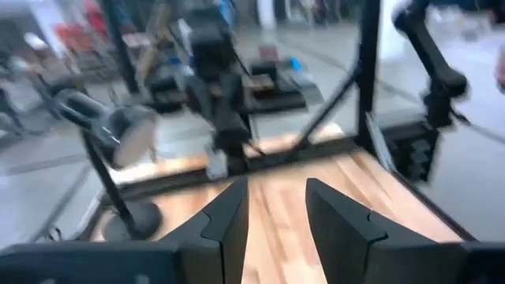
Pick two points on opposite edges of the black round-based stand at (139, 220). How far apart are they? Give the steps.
True size ≈ 11.8 cm
Edge pixels: (108, 223), (162, 219)
Size in pixels = sqrt((162 - 108)^2 + (223 - 219)^2) = 54 px
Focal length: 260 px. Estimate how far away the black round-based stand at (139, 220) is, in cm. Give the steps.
Depth = focal length * true size / size in pixels = 260 * 11.8 / 54 = 56.8 cm
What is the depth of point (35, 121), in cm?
330.7
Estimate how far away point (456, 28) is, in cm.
324.3
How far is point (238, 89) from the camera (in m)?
0.383
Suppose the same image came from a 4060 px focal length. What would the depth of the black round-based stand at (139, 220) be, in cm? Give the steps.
Depth = focal length * true size / size in pixels = 4060 * 11.8 / 54 = 887.2 cm
